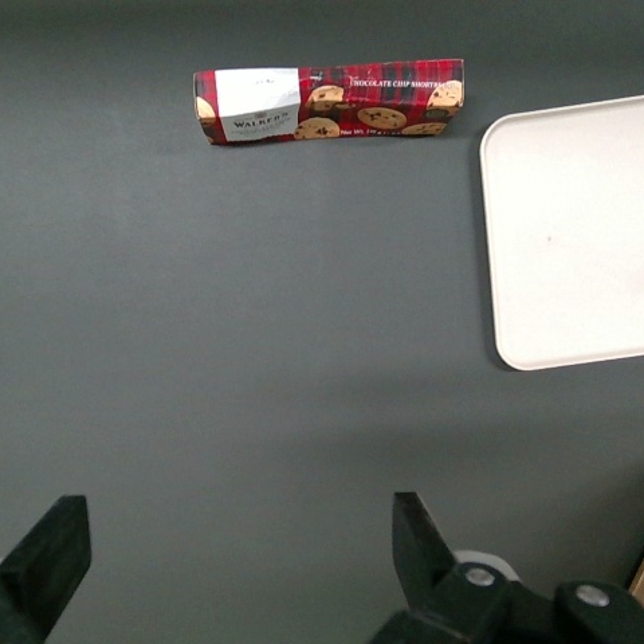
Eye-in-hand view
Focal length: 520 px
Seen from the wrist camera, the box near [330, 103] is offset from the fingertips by six centimetres to the right.
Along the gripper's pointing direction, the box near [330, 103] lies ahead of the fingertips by thirty-four centimetres.
